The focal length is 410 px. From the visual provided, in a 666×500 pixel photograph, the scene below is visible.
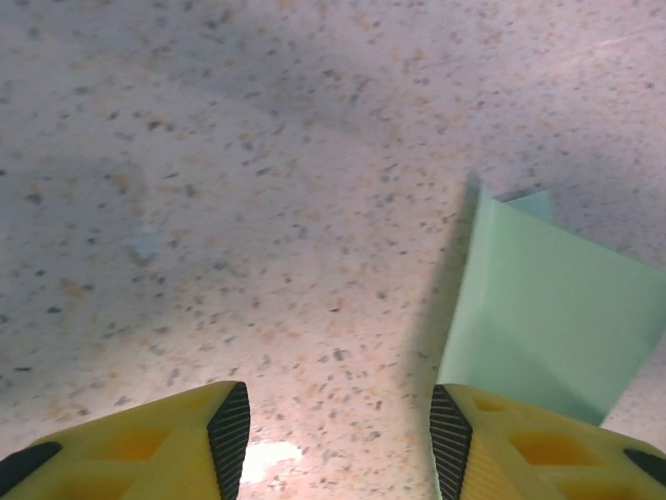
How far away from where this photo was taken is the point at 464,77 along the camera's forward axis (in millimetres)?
161

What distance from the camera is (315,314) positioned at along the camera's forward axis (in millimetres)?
137

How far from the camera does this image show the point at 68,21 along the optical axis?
0.10 meters

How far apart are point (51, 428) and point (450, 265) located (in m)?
0.14

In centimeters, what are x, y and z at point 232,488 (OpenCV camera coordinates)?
(-2.1, 5.0, 8.6)

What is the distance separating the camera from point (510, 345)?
0.17 m

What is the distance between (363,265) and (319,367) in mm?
38

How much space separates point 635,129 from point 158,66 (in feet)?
0.84

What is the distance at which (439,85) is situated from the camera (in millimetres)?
154

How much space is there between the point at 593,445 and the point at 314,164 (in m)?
0.10

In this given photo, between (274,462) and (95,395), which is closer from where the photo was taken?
(95,395)

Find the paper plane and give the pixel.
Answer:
[546, 304]

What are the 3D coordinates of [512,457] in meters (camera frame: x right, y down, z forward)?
(0.027, 0.031, 0.060)

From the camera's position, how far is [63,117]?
3.79 inches

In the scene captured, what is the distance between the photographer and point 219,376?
12.2 centimetres

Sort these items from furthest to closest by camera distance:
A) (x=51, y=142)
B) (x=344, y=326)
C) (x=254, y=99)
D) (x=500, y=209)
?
(x=500, y=209) > (x=344, y=326) > (x=254, y=99) > (x=51, y=142)

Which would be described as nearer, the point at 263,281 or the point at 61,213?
the point at 61,213

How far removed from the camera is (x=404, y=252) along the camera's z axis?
15.4 centimetres
